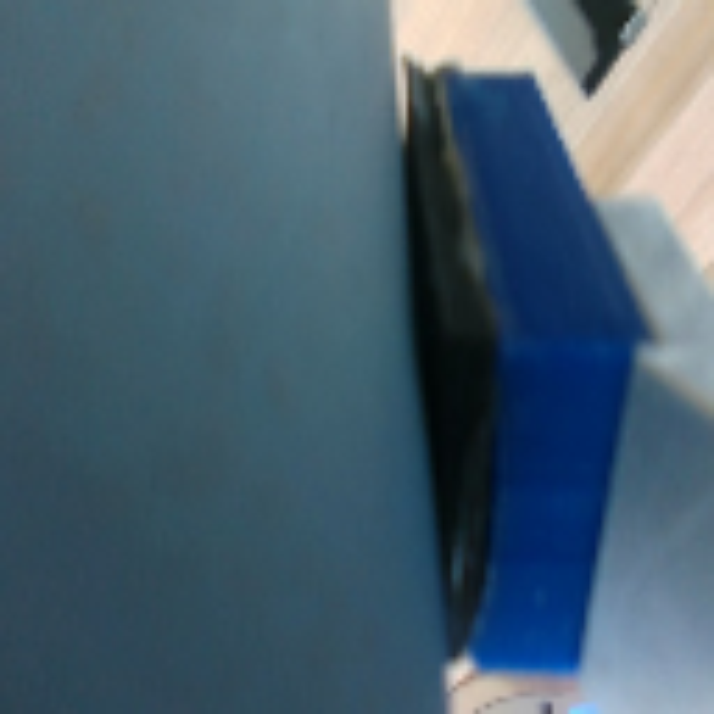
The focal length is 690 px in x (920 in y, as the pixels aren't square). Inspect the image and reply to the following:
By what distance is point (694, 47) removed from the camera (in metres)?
0.33

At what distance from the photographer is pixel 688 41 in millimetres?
326

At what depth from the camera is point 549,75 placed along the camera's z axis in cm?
33.0

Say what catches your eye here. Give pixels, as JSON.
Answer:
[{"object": "blue cup", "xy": [543, 365]}]

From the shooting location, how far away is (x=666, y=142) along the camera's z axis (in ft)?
1.15

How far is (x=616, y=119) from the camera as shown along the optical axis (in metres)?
0.34

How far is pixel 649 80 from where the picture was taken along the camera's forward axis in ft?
1.10

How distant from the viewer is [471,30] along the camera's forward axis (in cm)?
31.9

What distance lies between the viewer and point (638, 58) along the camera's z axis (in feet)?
1.07
